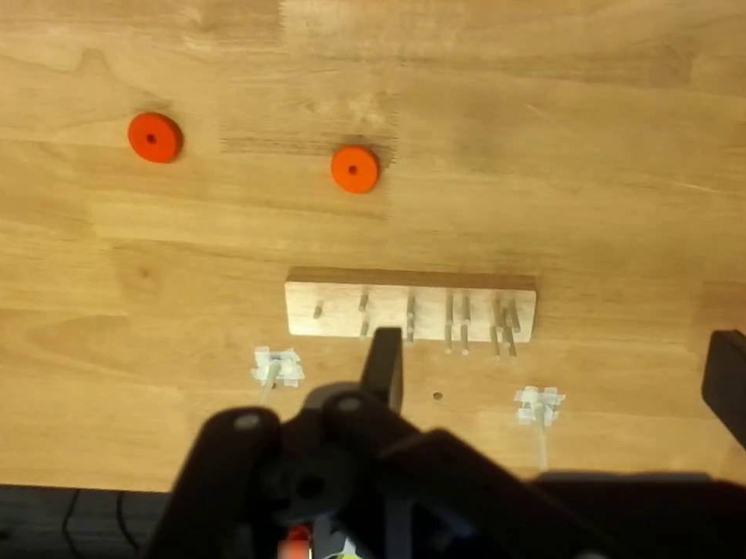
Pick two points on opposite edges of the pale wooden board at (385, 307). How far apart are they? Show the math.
True span ~ 21.4 cm
Endpoints: (286, 303), (533, 313)
Apparent span = sqrt((533 - 286)**2 + (313 - 303)**2) = 247 px
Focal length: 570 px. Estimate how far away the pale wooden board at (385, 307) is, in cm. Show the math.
Distance = focal length * true span / apparent span = 570 * 21.4 / 247 = 49.4 cm
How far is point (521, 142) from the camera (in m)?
0.443
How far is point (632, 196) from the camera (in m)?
0.464
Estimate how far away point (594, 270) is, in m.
0.495
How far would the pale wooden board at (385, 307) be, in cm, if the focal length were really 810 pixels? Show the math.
Distance = focal length * true span / apparent span = 810 * 21.4 / 247 = 70.2 cm
